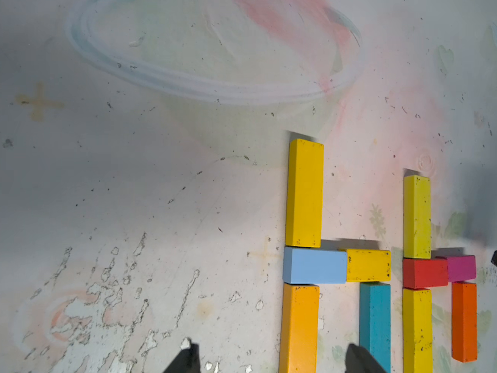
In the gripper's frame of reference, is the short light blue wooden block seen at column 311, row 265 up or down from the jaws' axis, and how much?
Down: 5.8 cm
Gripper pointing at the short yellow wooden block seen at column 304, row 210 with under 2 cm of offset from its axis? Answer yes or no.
No
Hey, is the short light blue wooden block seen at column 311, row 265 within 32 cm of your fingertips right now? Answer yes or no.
Yes
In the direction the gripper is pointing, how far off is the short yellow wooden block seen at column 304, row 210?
13.6 cm
